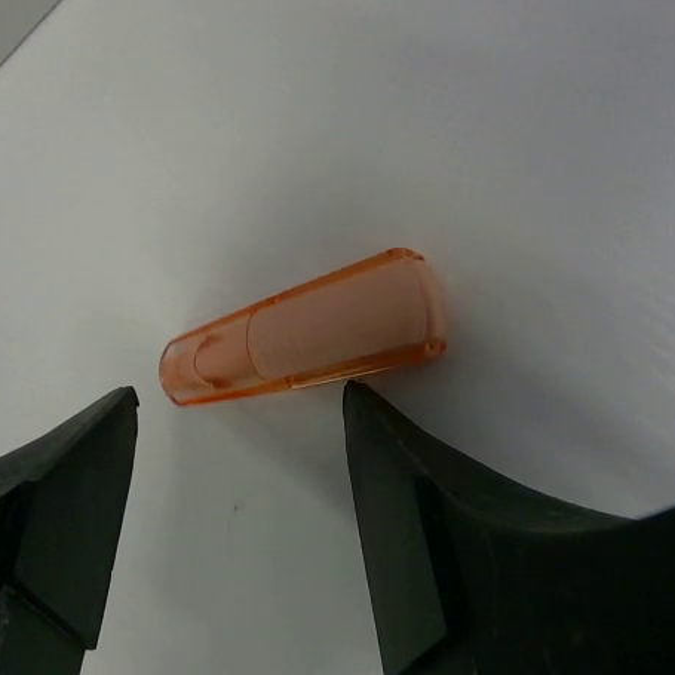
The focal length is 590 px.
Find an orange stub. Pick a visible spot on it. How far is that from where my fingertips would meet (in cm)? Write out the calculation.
Where the fingertips would meet: at (240, 399), depth ≈ 14.9 cm
Orange stub: at (368, 318), depth ≈ 14.1 cm
Forward = object depth − fingertip depth = 14.1 − 14.9 = -0.8 cm
Right of the fingertips ≈ 3.1 cm
Down from the fingertips ≈ -2.0 cm
Straight-line distance = √(forward² + right² + down²) = √((-0.8)² + 3.1² + (-2.0)²) = 3.8 cm
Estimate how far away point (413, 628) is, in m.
0.087
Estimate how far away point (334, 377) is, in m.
0.147
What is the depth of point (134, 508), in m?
0.193
